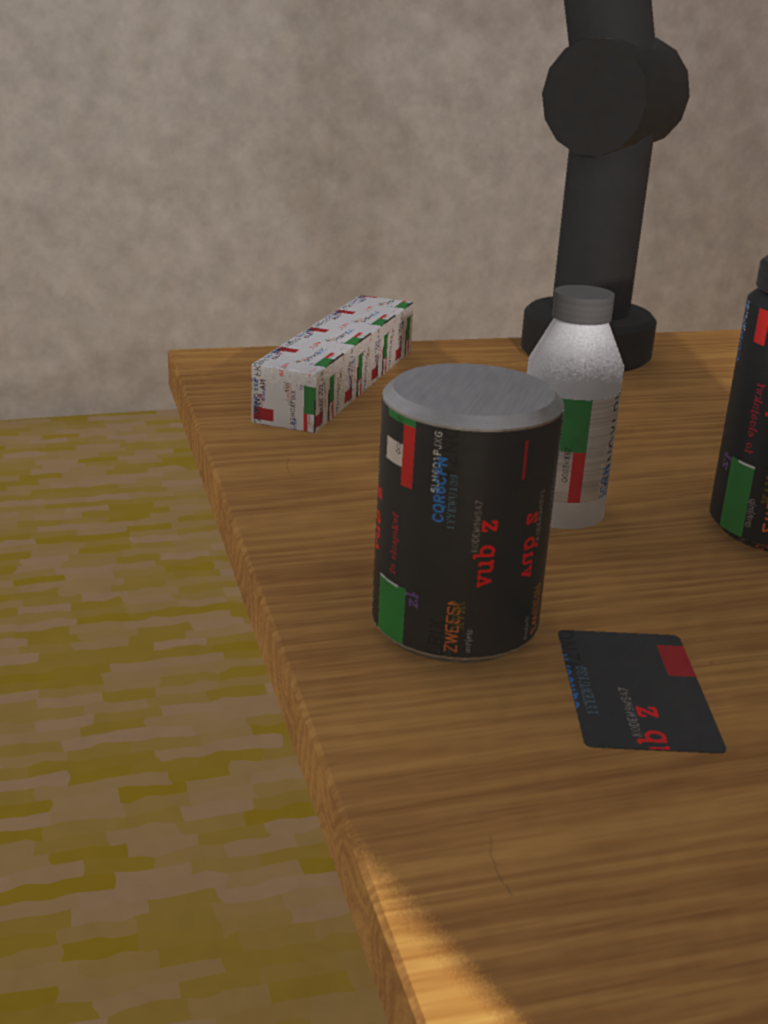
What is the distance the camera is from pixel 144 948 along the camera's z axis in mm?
1447

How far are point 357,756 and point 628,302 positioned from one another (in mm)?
547

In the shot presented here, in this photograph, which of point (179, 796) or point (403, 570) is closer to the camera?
point (403, 570)

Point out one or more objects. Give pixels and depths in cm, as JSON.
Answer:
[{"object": "can", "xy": [464, 509], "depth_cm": 45.4}, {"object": "card", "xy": [637, 693], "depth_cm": 47.1}]

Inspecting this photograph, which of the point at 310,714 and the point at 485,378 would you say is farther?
the point at 485,378

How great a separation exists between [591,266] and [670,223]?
2803 millimetres

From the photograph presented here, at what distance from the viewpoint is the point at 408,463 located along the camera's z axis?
45.7cm

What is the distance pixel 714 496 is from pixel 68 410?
8.950 feet

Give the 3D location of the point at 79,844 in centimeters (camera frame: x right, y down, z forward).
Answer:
(-42.3, 46.2, 161.3)

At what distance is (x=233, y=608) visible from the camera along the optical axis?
7.317 feet

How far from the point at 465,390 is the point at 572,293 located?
0.142 meters

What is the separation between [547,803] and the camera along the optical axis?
406 millimetres

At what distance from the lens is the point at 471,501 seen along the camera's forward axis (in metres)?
0.452

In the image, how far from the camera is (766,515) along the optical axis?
0.587m

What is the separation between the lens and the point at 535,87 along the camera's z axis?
317.2 cm

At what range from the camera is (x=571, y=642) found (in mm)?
505

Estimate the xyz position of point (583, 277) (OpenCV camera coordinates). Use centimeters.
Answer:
(14.7, -17.3, 85.7)

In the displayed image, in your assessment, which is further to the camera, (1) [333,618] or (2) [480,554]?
(1) [333,618]
